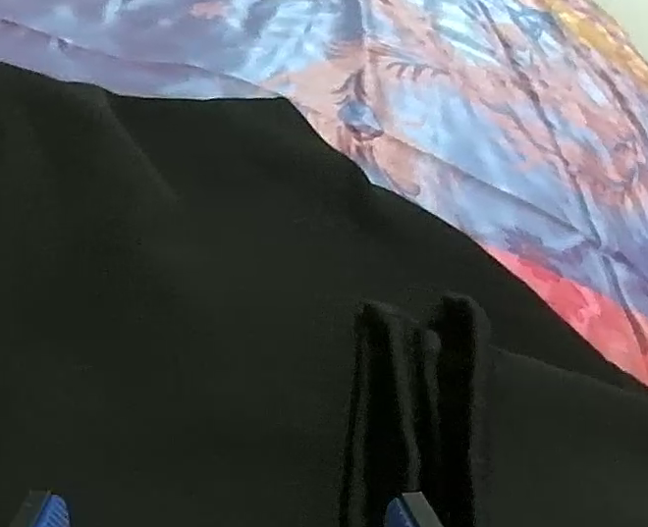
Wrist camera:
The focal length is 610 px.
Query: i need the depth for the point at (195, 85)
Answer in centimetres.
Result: 31 centimetres.
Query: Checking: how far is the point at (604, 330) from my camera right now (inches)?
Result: 13 inches.
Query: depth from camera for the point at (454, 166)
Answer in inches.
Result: 15 inches.
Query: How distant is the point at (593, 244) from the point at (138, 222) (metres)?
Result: 0.33 metres.
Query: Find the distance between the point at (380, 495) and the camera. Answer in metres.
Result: 0.16 metres.
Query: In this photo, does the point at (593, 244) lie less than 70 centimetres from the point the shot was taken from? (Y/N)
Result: Y.
